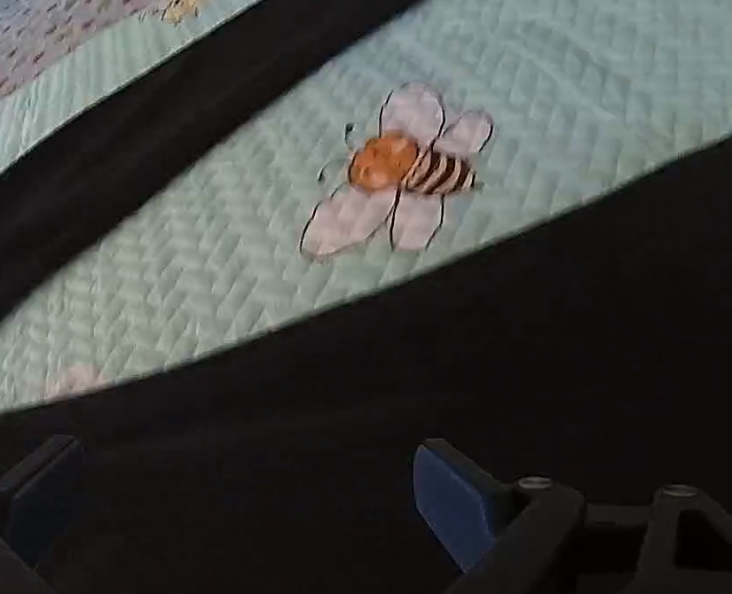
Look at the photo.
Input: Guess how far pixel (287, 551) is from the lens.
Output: 25.7 cm
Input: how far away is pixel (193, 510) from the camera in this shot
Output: 28.3 cm
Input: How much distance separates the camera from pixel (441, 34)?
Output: 46.7 cm
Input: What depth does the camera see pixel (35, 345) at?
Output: 41.2 cm
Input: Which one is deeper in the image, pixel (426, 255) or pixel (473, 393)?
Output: pixel (426, 255)
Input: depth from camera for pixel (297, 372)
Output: 31.4 cm
